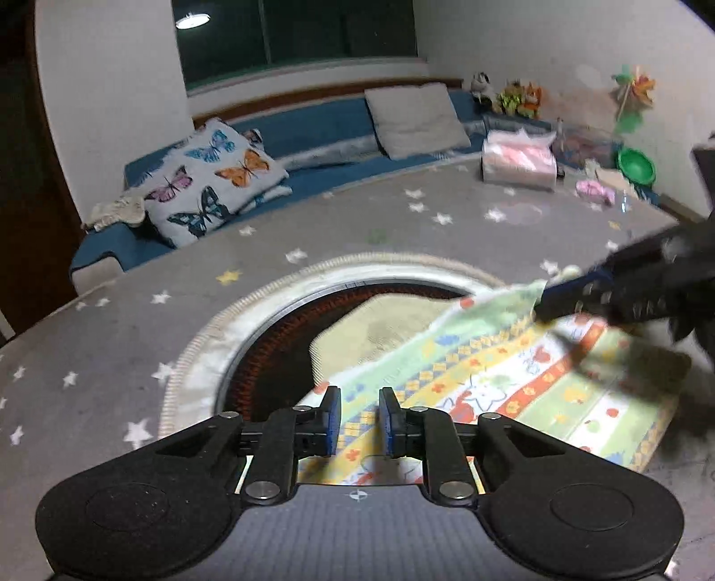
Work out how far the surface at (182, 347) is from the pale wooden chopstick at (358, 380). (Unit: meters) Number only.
not visible
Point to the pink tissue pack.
(519, 163)
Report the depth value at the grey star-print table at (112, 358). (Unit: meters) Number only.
0.270
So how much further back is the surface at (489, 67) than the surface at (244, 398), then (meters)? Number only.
1.627
